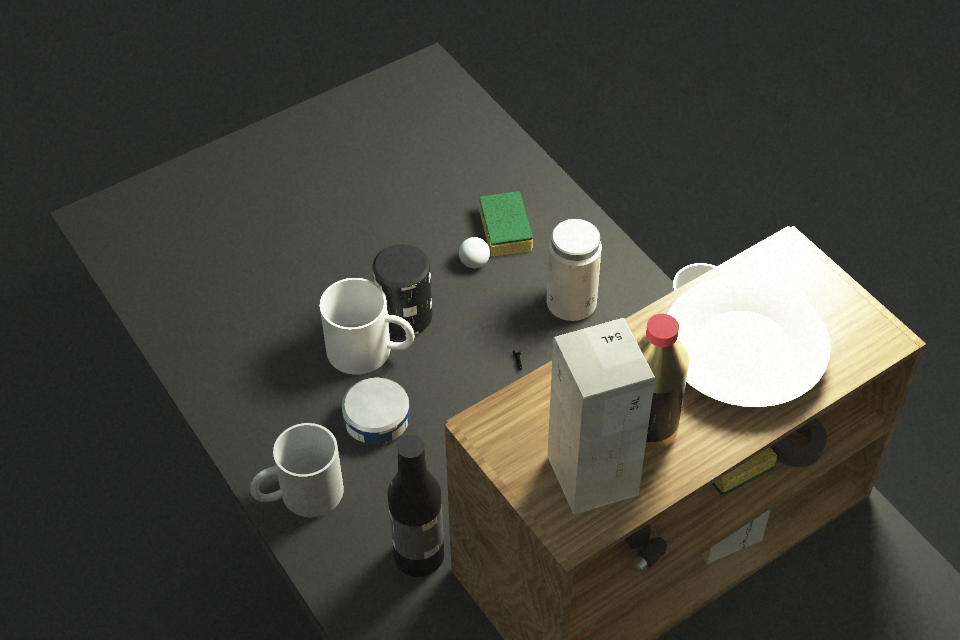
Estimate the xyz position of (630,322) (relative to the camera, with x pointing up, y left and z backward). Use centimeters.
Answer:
(-0.3, -16.2, -159.1)

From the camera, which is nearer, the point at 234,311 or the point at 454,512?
the point at 454,512

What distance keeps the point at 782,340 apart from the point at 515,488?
13.35 inches

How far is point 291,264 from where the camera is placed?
2.048 meters

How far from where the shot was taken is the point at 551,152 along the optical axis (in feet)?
10.460

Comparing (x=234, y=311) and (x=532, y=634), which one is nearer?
(x=532, y=634)

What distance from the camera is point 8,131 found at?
324.2cm

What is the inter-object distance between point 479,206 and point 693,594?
2.174 feet

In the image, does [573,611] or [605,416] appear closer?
[605,416]

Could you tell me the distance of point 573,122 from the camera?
3.246 m

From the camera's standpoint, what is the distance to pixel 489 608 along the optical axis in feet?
5.517

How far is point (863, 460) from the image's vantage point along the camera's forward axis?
1.763 m

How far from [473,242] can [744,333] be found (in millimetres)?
540

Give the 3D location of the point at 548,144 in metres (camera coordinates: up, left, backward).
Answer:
(0.381, -0.149, -3.204)

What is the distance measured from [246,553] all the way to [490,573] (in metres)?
1.056

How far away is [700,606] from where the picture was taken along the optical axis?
170.4cm

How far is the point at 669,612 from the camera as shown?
1699 millimetres

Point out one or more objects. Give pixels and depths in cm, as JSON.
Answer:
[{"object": "mug", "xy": [358, 311], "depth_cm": 195.5}, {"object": "ball", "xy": [474, 252], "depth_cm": 200.9}]
